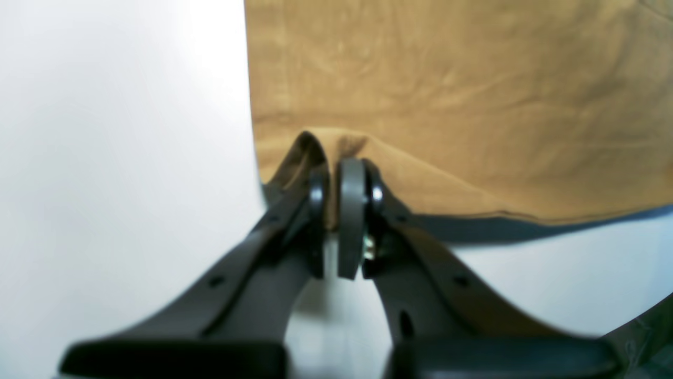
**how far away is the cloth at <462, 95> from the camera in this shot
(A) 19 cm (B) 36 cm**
A

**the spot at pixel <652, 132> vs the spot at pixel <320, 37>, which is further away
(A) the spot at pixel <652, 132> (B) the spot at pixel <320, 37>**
A

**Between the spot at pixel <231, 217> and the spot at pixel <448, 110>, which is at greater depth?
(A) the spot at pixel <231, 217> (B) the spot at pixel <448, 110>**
B

